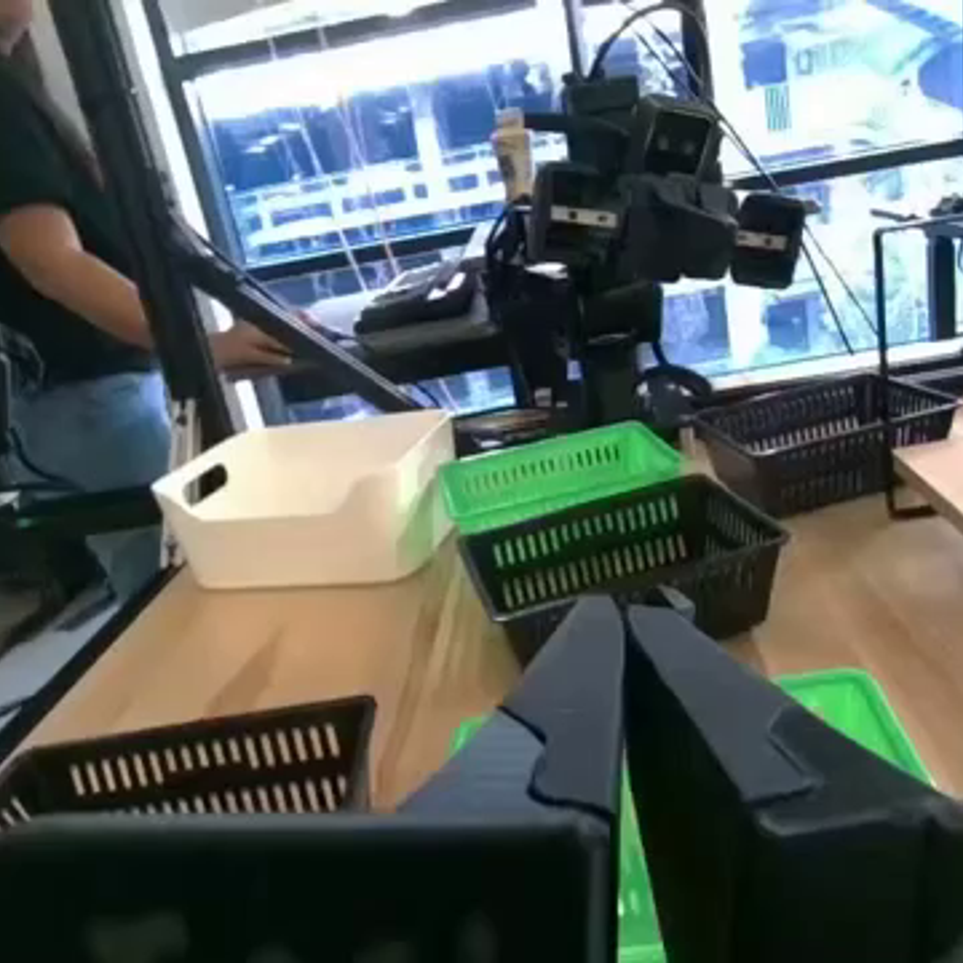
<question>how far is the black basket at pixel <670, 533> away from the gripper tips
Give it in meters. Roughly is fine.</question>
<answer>0.43</answer>
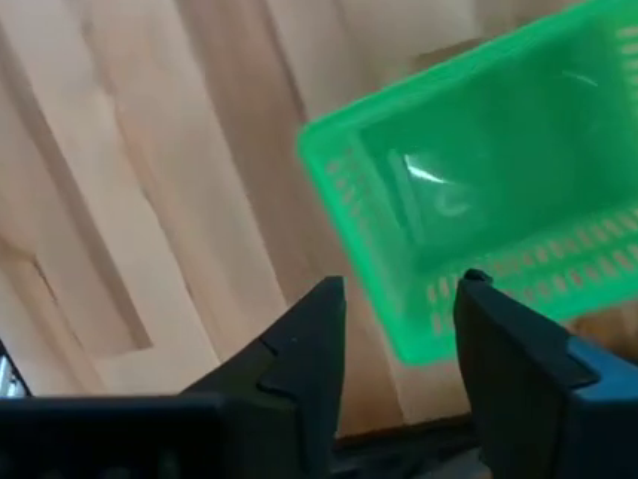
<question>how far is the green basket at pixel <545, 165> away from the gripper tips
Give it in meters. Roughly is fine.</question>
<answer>0.16</answer>
